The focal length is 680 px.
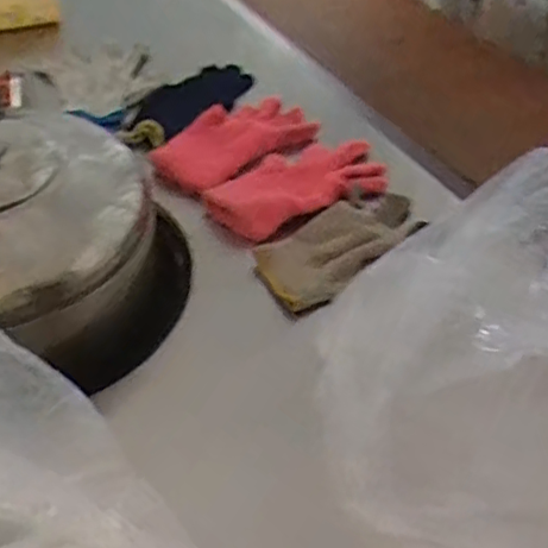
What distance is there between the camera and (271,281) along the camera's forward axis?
0.60m

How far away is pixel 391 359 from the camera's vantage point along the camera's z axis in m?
0.42

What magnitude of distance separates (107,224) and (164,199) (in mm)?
140

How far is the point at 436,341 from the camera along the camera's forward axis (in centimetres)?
43.2

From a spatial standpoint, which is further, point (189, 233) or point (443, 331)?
point (189, 233)

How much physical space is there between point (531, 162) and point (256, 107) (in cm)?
32.5

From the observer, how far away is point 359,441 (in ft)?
1.35

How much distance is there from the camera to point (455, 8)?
1284mm

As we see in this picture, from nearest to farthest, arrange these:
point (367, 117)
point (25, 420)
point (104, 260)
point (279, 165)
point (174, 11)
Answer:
1. point (25, 420)
2. point (104, 260)
3. point (279, 165)
4. point (174, 11)
5. point (367, 117)

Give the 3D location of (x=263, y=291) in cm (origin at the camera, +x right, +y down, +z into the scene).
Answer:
(-0.9, 1.6, 59.7)

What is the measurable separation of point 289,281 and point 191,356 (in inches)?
4.34

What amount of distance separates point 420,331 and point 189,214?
0.30 metres

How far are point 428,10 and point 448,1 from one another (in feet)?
0.23

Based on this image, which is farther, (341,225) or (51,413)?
(341,225)

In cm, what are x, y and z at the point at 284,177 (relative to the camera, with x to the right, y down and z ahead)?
(1.1, -9.6, 67.8)

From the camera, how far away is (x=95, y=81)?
0.77m

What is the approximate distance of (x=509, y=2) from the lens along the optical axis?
3.822 feet

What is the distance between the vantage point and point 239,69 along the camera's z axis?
0.81 meters

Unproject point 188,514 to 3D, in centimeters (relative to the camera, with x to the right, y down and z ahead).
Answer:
(-6.7, 18.7, 52.7)

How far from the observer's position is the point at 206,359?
1.866 ft

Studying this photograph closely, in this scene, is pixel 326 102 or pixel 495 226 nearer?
pixel 495 226

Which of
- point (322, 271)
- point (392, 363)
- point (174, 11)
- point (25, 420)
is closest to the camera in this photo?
point (25, 420)

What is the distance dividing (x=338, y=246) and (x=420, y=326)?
197 millimetres
